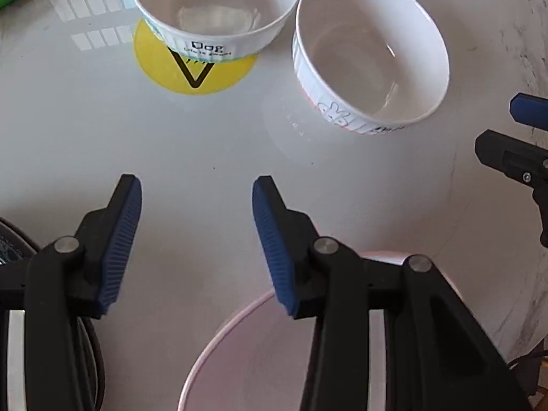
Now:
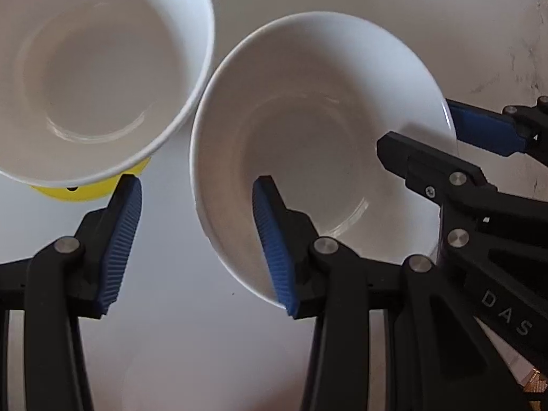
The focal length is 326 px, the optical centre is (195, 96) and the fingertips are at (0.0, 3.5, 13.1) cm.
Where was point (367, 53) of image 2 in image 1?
[395, 8]
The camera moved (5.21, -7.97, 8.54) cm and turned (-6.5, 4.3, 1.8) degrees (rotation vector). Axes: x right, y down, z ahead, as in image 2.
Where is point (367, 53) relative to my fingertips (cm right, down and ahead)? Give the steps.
Same point in image 1: (395, 8)
Lens distortion: too large to triangulate
Depth ≈ 12.8 cm
Right of the camera ≈ 7.6 cm
Down from the camera ≈ -1.9 cm
Offset = (right, down, depth) − fingertips = (7.6, -1.9, 12.8) − (0.0, 3.5, 13.1) = (7.6, -5.4, -0.3) cm
Is that point where the fingertips would close? no
